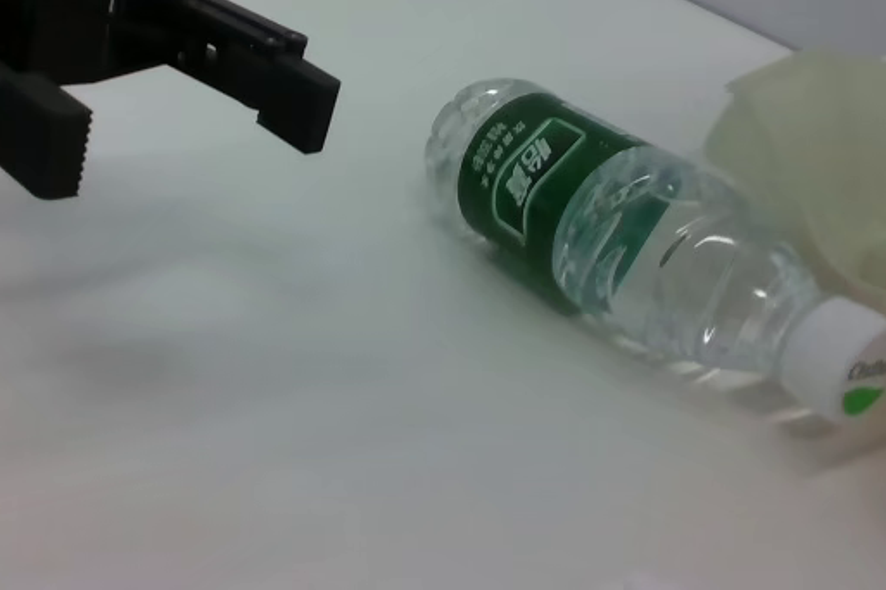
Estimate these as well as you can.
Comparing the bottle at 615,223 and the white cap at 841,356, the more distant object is the bottle.
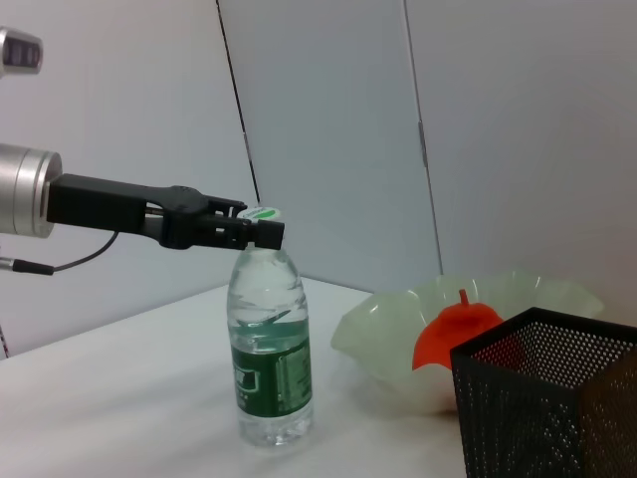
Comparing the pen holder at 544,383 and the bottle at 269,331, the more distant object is the bottle.
